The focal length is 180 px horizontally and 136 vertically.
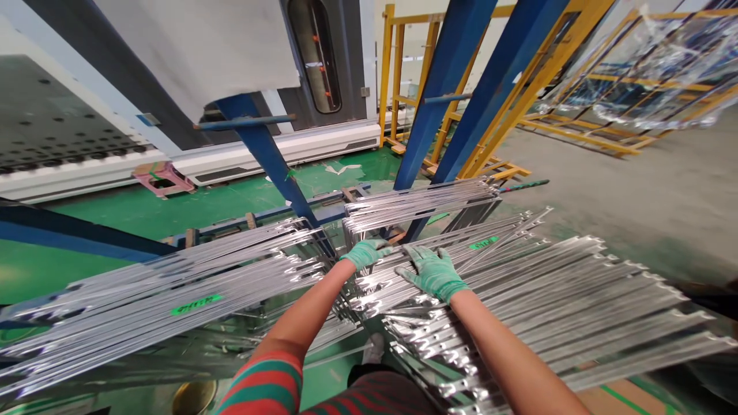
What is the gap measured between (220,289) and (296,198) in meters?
0.340

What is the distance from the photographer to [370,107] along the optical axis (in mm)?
1988

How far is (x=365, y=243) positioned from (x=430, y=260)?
159mm

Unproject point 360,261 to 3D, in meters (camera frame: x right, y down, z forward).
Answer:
(-0.006, 0.159, 0.410)

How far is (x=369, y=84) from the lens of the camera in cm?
181.8

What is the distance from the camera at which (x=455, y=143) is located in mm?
572

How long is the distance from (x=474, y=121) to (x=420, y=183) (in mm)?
1365

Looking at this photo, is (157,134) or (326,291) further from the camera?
(157,134)

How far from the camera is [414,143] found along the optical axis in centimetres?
55.5

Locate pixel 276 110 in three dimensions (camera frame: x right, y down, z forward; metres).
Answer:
(-0.744, -1.105, 1.552)

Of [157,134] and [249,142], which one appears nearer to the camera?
[249,142]

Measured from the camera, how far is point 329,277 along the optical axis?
0.380 metres

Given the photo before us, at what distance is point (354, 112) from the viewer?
2025 mm

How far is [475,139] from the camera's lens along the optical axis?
535 millimetres

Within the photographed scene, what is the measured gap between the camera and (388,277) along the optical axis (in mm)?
432

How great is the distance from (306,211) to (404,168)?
394 millimetres

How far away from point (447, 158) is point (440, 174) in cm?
8.5

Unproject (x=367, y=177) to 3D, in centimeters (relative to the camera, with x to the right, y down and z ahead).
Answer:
(5.1, -48.6, 216.5)

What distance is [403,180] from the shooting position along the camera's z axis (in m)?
0.708

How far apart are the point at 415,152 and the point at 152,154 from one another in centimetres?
254.6
